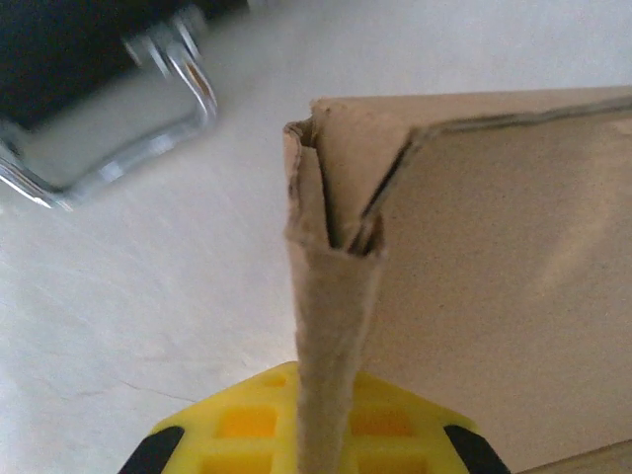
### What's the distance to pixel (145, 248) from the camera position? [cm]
Maybe 20 centimeters.

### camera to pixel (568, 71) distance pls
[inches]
Around 7 inches.

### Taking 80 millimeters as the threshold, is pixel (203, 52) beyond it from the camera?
Yep.

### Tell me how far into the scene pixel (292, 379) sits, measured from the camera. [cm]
I'd say 8 centimeters.

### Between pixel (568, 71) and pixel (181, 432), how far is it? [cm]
Estimated: 22 centimeters.

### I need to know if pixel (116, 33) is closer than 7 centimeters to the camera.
Nope.

